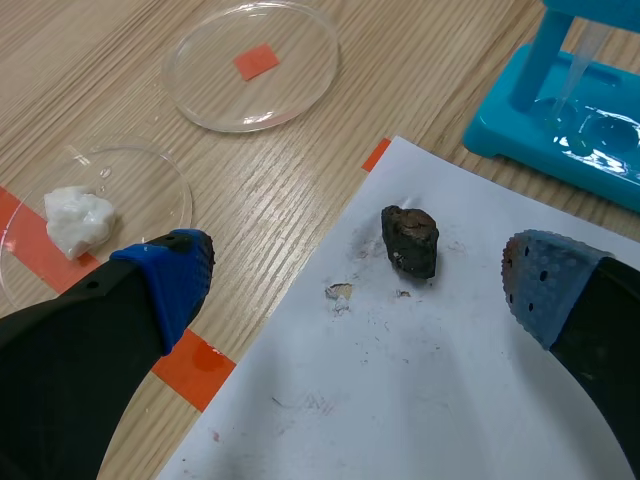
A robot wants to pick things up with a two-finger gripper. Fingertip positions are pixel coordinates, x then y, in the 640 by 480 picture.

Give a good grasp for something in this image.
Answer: [[350, 239], [466, 257]]

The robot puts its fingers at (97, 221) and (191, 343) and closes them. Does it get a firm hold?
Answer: No

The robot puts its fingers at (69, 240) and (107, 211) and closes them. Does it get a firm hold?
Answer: No

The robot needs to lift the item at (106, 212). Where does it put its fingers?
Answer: [[40, 269], [123, 180]]

